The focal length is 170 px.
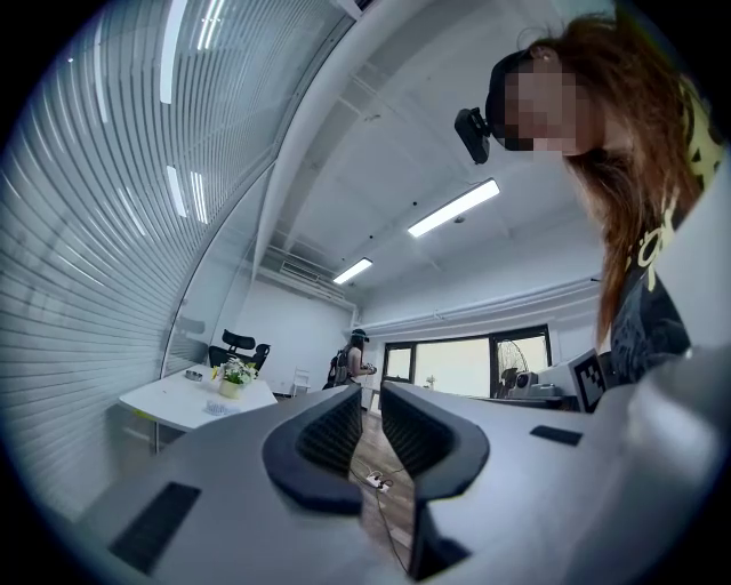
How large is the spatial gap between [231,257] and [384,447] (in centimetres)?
292.3

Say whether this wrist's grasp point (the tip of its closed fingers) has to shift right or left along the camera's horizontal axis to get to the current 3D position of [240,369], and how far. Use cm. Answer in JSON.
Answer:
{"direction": "left", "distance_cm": 61.9}

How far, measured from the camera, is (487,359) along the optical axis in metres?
2.450

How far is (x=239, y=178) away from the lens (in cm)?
71.2

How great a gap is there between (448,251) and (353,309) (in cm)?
294.7

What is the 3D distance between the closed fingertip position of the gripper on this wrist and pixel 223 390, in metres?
0.960

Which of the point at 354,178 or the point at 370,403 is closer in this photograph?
the point at 354,178

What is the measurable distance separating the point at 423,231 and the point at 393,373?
325.5 centimetres

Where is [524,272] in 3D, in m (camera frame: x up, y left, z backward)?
(0.326, -2.418, -2.079)

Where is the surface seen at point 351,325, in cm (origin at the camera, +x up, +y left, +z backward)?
(-88.5, 42.4, -480.8)

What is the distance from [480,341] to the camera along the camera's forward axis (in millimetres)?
2665

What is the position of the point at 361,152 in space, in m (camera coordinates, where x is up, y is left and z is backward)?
(1.758, 0.059, -1.793)

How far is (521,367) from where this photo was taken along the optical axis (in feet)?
6.453

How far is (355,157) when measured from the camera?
6.089 ft

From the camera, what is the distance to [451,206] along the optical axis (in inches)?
65.97

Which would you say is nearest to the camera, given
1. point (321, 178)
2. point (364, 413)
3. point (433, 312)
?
point (321, 178)

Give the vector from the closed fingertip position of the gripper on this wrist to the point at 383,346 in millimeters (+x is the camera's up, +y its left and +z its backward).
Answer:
(-1338, -437, -4291)

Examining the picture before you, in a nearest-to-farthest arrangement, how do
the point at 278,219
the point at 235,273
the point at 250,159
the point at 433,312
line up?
the point at 250,159 < the point at 235,273 < the point at 433,312 < the point at 278,219

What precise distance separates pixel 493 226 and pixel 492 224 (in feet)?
0.175

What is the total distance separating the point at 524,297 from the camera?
1869 millimetres

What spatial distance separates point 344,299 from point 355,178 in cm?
317.9

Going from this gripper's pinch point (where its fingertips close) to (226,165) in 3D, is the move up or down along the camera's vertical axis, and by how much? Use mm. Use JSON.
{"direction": "up", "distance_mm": 610}

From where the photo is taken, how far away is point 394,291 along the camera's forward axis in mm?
4256

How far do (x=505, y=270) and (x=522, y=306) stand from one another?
64.4 cm

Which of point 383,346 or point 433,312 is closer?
point 433,312

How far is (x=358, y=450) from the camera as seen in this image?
1.756 metres
